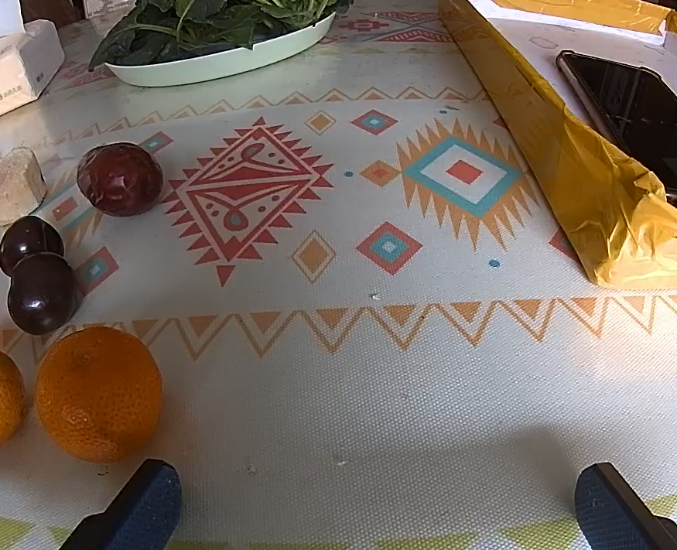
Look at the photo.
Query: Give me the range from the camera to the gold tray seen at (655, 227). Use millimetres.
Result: 116
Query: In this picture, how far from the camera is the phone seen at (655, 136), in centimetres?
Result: 19.6
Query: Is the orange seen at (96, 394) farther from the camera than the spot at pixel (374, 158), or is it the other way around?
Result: spot at pixel (374, 158)
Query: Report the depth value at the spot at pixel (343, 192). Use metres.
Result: 0.189
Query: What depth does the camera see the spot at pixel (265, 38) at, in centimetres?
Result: 27.1
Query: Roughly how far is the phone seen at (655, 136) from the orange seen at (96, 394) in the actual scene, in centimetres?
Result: 25.8
